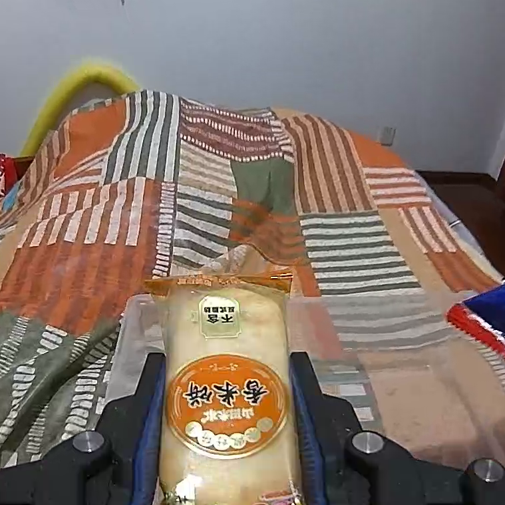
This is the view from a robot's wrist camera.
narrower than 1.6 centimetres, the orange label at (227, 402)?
no

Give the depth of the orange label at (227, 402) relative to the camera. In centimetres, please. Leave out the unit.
9.6

